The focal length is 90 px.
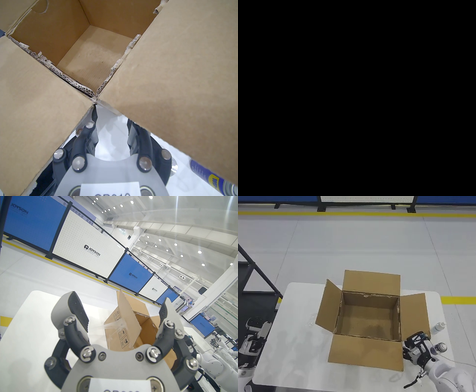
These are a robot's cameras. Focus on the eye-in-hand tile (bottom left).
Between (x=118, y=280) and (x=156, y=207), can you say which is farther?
(x=156, y=207)

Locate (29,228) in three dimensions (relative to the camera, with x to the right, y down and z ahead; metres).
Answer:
(-1.683, -1.208, 1.457)

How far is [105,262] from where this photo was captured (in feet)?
7.920

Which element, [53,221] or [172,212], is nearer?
[53,221]

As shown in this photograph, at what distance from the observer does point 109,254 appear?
7.590 ft

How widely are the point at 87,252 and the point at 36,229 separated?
39.33 inches

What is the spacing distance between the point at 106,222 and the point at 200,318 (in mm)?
12180

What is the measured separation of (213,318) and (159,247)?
8325 mm

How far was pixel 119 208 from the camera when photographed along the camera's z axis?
9.107 meters

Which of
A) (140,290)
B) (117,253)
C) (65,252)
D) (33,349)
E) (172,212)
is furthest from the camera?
(172,212)

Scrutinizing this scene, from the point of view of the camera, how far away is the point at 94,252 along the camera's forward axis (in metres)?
2.158

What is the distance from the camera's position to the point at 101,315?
2.003ft

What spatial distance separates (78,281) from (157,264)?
8944 millimetres

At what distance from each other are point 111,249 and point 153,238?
945.5cm

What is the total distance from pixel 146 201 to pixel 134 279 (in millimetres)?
8941

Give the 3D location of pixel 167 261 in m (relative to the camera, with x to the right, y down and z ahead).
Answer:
(4.801, -3.362, 9.164)

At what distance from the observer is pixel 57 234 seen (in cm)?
168.7

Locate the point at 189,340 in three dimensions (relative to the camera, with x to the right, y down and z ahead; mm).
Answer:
(355, 244, 437)

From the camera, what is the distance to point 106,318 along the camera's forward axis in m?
0.608

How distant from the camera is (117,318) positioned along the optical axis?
0.454m

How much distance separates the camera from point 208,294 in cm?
544.1

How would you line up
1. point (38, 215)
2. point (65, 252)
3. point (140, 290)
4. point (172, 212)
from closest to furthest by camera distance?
point (38, 215), point (65, 252), point (140, 290), point (172, 212)
